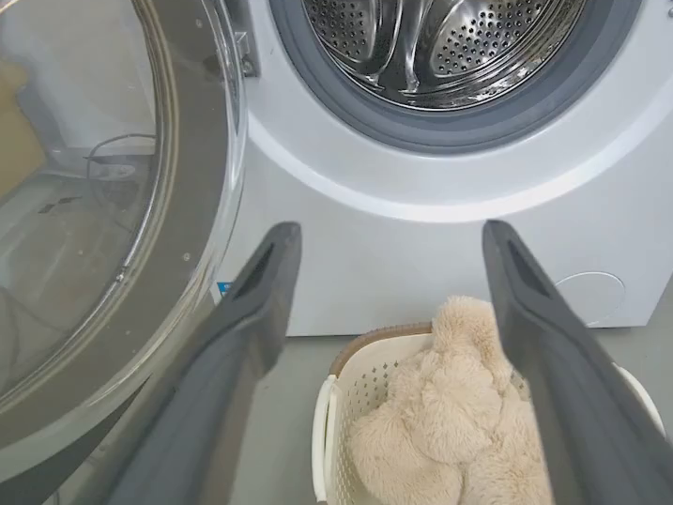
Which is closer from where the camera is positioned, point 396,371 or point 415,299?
point 396,371

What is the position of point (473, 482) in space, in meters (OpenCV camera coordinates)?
(0.130, 0.220, 0.440)

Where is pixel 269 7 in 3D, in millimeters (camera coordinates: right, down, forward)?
(-63, -224, 408)

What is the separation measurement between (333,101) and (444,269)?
25.3 centimetres

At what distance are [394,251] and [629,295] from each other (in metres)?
0.332

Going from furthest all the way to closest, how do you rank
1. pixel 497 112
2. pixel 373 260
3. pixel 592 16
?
pixel 373 260 → pixel 497 112 → pixel 592 16

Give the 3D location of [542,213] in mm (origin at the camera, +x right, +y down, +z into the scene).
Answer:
(237, -44, 501)

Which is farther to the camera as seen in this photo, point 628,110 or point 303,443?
point 303,443

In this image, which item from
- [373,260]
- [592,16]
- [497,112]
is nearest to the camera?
[592,16]

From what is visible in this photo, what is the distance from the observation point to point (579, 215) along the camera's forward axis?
0.498 metres

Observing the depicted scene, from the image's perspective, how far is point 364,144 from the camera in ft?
1.606

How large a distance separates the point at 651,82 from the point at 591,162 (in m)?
0.101

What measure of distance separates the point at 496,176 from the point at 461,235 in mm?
82

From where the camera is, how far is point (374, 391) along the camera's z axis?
515mm

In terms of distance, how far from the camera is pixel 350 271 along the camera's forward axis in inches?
23.22

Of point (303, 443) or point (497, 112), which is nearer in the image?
point (497, 112)

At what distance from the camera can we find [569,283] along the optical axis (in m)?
0.566

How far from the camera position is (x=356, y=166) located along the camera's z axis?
50.8 cm

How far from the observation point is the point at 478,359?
0.479 meters

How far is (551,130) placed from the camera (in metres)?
0.453

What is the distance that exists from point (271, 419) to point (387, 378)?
19.4 cm

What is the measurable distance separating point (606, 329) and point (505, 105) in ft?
1.326

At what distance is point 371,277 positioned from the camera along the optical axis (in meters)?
0.593
